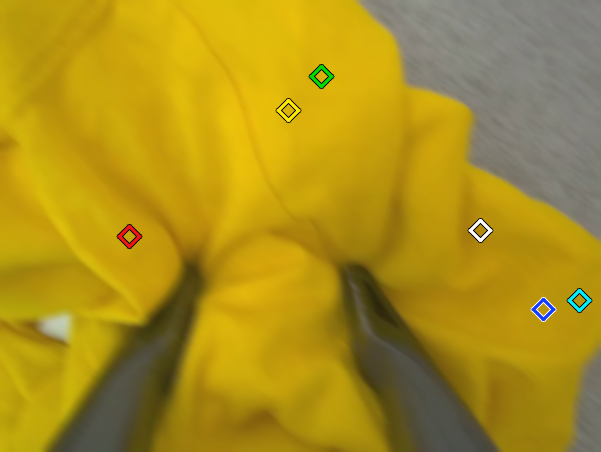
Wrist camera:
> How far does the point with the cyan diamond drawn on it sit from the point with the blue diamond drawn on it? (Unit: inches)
approx. 0.3 inches
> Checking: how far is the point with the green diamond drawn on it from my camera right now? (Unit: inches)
approx. 3.1 inches
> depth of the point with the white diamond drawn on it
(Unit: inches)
approx. 3.7 inches
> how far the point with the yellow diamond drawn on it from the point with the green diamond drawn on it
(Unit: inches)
approx. 0.4 inches
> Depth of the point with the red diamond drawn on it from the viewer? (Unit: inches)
approx. 3.2 inches
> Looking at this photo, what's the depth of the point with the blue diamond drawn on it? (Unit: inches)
approx. 3.5 inches
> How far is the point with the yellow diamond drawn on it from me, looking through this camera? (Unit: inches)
approx. 3.1 inches
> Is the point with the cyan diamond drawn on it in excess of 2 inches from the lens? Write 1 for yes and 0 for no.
1
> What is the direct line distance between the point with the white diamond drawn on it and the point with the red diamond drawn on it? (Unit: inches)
approx. 3.3 inches
